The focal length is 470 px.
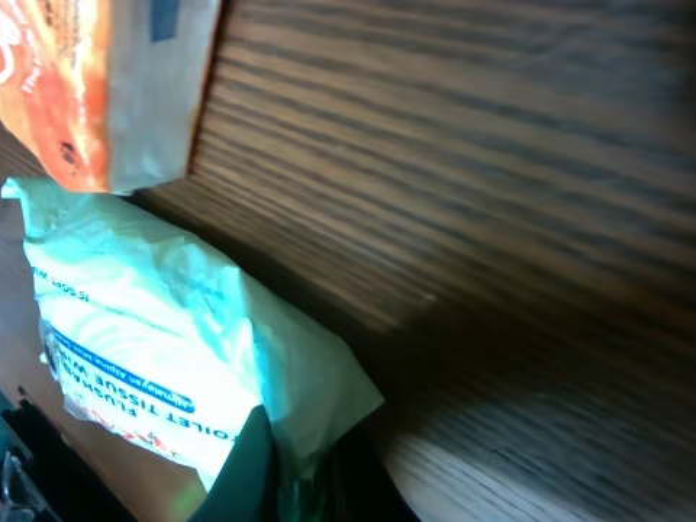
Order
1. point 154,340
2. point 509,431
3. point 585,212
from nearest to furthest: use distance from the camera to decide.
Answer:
point 585,212
point 509,431
point 154,340

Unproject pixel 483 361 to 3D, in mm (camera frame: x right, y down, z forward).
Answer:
(22, 17, 80)

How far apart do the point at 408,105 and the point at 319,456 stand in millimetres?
56

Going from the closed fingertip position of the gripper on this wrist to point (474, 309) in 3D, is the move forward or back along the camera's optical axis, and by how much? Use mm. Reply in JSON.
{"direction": "back", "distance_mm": 18}

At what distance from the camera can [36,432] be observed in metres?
0.31

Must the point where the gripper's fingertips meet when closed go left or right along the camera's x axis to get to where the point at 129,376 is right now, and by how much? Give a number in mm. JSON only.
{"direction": "left", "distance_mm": 46}

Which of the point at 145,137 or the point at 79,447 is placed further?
the point at 79,447

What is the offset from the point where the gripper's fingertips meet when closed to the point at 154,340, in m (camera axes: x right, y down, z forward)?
(-0.038, -0.017, 0.009)

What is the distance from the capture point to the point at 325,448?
77 millimetres

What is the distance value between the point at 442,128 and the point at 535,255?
0.072 ft

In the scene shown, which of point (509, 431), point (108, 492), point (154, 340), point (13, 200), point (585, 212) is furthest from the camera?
point (108, 492)

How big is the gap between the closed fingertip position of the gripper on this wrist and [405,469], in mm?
23

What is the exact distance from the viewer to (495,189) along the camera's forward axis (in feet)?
0.22

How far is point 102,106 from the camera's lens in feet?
0.24

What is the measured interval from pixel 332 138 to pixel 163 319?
5.5cm

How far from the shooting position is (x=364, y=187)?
0.08 meters

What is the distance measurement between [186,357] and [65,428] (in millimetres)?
254

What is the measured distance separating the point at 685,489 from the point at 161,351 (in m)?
0.10

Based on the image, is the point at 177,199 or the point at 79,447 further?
the point at 79,447

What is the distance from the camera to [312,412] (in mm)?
78

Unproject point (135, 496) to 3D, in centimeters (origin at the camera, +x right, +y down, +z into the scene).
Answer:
(-11.8, 13.1, 25.3)

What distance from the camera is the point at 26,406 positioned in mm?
331

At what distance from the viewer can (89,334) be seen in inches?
4.52

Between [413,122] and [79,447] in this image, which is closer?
[413,122]

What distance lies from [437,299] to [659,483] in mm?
41

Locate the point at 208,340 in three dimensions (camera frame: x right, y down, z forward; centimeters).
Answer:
(-2.9, 1.6, 9.4)

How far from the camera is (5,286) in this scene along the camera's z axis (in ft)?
0.80
